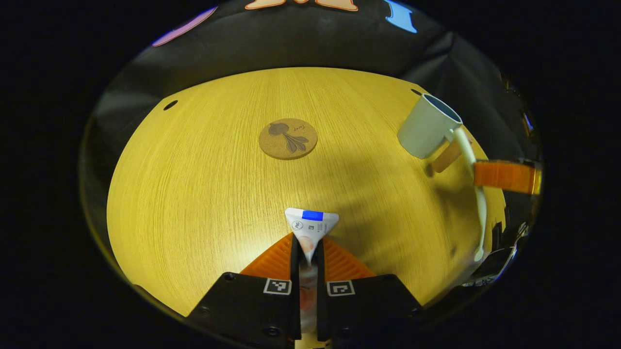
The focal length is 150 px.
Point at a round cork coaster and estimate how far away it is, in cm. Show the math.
Position in the image: (287, 137)
Edges: (258, 138), (317, 138)
Size in pixels = 317 - 258 = 59 px
Real size ~ 8.3 cm
Distance = focal length * real size / size in pixels = 150 * 8.3 / 59 = 21.1 cm
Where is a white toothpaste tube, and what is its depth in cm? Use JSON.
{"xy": [311, 223], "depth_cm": 12.9}
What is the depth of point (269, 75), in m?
0.351
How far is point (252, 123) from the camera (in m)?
0.226
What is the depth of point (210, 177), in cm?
17.0
